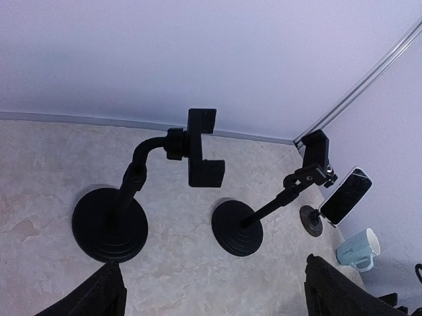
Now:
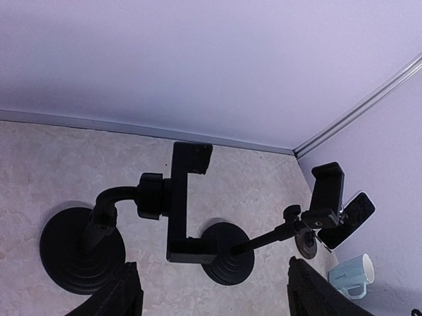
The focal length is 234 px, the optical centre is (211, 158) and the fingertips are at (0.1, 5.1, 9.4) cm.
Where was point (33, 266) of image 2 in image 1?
[65, 240]
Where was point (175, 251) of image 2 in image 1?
[196, 170]
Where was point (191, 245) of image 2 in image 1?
[206, 165]
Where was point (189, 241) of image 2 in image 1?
[205, 163]
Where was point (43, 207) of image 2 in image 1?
[74, 190]
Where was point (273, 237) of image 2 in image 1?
[276, 205]
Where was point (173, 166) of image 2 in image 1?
[189, 124]
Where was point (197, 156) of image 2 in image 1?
[205, 118]
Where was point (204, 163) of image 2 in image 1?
[210, 123]
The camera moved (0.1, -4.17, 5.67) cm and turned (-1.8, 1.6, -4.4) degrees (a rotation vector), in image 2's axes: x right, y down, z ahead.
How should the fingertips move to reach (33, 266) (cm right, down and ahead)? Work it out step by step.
Match in image 1: (65, 240)
Lens distortion: too large to triangulate
Depth ≈ 19.6 cm
Right of the camera ≈ -20.9 cm
Down from the camera ≈ 12.7 cm
From the fingertips = (right, down, depth) - fingertips = (-20.9, 12.7, 19.6) - (0.1, 5.1, 9.4) = (-21.0, 7.6, 10.2) cm
Between the fingers? no
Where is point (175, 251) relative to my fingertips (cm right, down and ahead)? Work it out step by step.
Match in image 1: (196, 170)
Lens distortion: small
Without the rotation = (196, 170) rotated by (1.8, -1.6, 4.4) degrees = (189, 161)
Shift in y = 161 - 251 = -90 px
Pixels from centre = 161 - 158 = 3 px
Depth = (focal length · move down - pixels from centre · move ahead) / shift = (234 · (-4.17) - 3 · 5.67) / (-90) = (-975.78 - 17.01) / (-90) = -992.79 / (-90) = 11.0 cm
Right of the camera ≈ -1.8 cm
Down from the camera ≈ 4.7 cm
From the fingertips = (right, down, depth) - fingertips = (-1.8, 4.7, 11.0) - (0.1, 5.1, 9.4) = (-1.9, -0.4, 1.6) cm
Between the fingers? no
